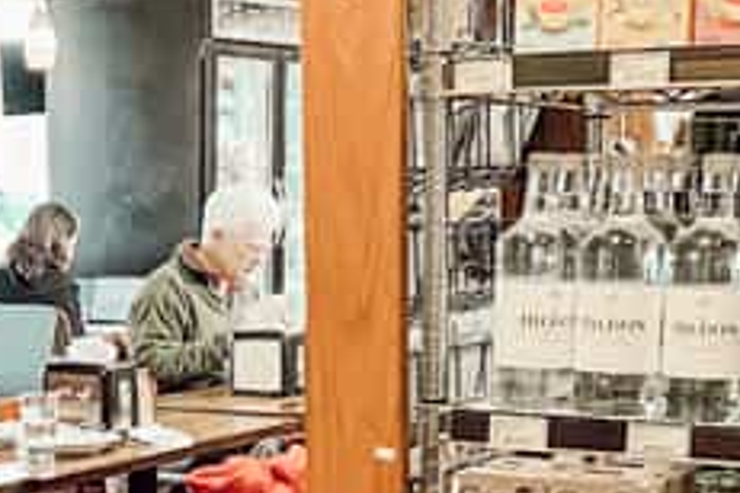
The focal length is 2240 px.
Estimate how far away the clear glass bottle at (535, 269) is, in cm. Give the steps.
Opposite edges: (544, 156), (529, 409)
Real span ~ 28.5 cm
Span in the image = sqrt((544 - 529)**2 + (409 - 156)**2) = 253 px
Depth = focal length * real span / span in the image = 2240 * 28.5 / 253 = 252.3 cm
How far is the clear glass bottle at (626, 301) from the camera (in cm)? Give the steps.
Opposite edges: (626, 154), (615, 414)
Real span ~ 28.7 cm
Span in the image = sqrt((626 - 615)**2 + (414 - 154)**2) = 260 px
Depth = focal length * real span / span in the image = 2240 * 28.7 / 260 = 247.3 cm
